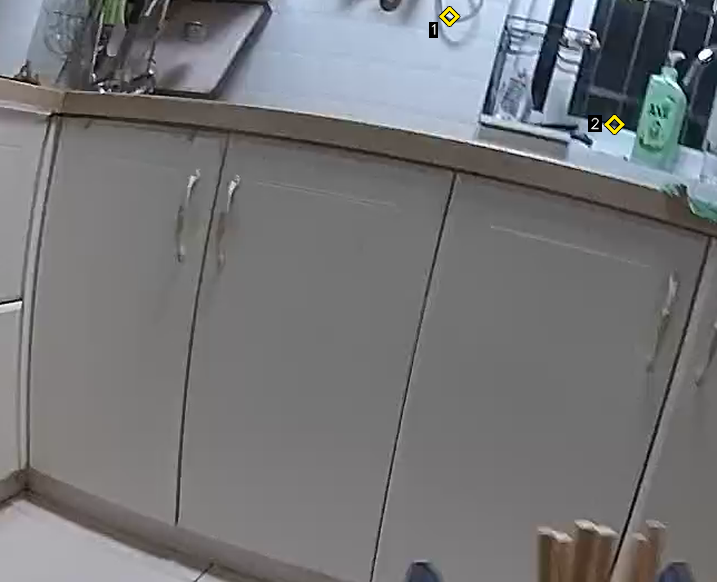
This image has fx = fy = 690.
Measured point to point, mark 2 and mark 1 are 46.1 cm apart.
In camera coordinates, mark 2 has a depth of 150.8 cm.
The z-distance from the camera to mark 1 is 149.4 cm.
